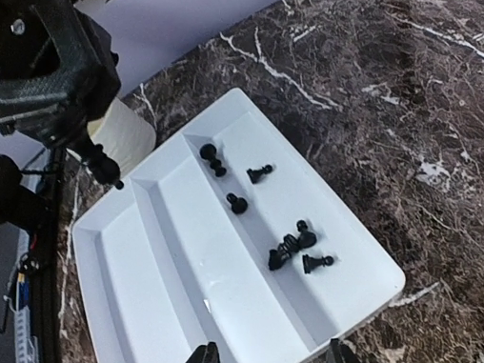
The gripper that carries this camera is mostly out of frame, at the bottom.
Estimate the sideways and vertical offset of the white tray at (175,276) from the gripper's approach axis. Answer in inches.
Aligning the claw with the white tray at (175,276) in the end effector's frame takes 4 in to the left and 4 in down.
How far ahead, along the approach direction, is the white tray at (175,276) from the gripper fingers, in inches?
The white tray: 7 in.
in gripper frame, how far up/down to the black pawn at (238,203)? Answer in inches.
For the arm to point straight at the black pawn at (238,203), its up/down shift in gripper coordinates is 2 in down.
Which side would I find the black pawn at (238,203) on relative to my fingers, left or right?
I'm going with left.
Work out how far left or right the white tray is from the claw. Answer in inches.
4 in to the left to line up with the white tray.
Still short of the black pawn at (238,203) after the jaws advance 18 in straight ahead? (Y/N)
N
